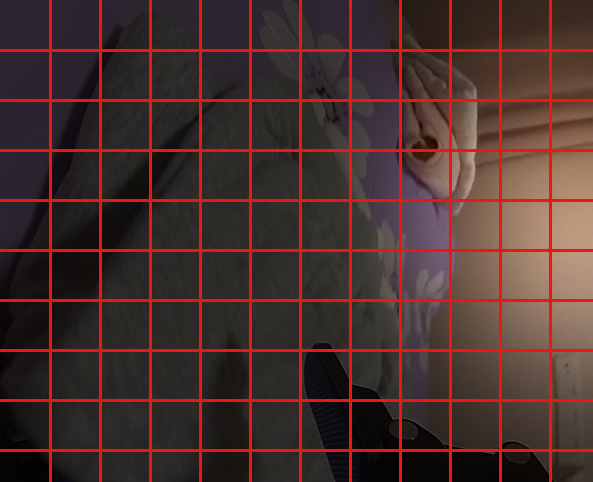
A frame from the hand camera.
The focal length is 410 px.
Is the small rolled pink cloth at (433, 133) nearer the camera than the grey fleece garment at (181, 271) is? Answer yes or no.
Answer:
no
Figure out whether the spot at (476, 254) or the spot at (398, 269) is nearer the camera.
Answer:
spot at (398, 269)
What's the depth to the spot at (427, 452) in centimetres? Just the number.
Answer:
7.3
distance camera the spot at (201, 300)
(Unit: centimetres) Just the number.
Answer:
11.9
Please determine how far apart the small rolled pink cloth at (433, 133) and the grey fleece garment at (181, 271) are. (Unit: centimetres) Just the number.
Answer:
55.2
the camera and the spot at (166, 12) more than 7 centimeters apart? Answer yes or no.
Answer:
yes
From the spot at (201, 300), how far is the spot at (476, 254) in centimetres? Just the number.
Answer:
146.2
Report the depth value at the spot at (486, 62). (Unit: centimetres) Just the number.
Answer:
125.0
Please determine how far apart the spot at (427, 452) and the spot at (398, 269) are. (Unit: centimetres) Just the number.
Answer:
52.6
